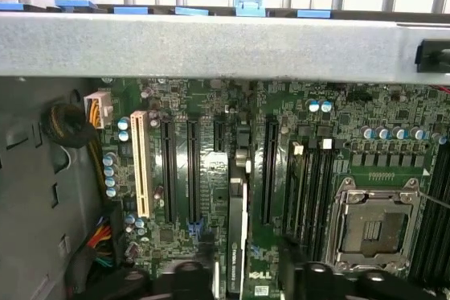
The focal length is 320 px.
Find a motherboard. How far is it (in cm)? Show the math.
Position in the image: (222, 166)
Edges: (115, 200), (448, 211)
Size in pixels = √((448 − 115)² + (211 − 200)²) = 333 px
Real size ≈ 28.8 cm
Depth = focal length × real size / size in pixels = 320 × 28.8 / 333 = 27.7 cm
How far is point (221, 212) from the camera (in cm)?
27.3
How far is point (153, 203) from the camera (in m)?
0.268
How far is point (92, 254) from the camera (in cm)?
22.7
